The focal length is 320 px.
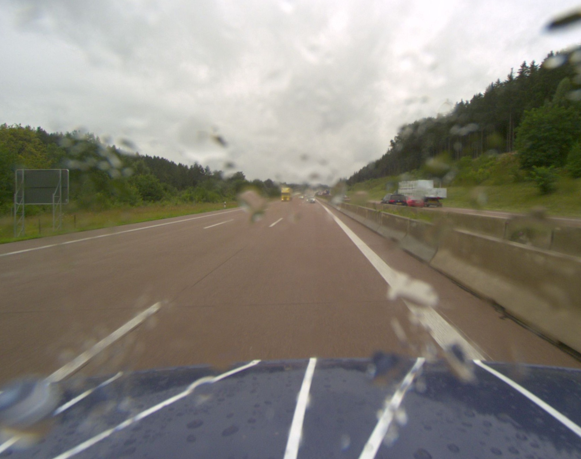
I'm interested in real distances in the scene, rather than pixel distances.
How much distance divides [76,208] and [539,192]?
56.6 metres

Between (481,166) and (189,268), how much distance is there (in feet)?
248

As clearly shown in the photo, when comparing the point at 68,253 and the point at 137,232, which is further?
the point at 137,232

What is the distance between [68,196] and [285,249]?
16.0 metres

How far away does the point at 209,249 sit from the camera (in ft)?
35.2

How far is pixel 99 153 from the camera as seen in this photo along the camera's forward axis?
2180 inches

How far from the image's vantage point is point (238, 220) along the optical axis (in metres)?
23.7

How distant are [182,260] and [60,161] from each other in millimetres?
54789

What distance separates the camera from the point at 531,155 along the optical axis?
42.0 metres

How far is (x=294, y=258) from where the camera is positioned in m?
8.72

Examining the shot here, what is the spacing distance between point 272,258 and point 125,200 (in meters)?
50.7

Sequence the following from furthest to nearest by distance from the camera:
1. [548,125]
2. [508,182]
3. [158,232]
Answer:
[508,182] > [548,125] > [158,232]

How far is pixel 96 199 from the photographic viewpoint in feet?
133

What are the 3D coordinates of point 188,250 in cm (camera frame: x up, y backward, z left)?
(-65, -1073, 321)

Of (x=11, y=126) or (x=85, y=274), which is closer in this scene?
(x=85, y=274)

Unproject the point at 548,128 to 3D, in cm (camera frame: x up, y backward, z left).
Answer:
(1389, -4024, -3572)

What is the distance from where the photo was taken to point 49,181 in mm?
19584

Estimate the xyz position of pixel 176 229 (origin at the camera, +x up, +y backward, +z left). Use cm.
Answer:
(10, -1822, 614)

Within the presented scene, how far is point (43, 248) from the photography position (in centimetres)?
1293

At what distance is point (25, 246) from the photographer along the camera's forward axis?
13839 mm

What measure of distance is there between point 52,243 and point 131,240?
308cm

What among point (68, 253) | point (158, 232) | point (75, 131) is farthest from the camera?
point (75, 131)

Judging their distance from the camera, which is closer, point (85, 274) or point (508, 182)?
point (85, 274)
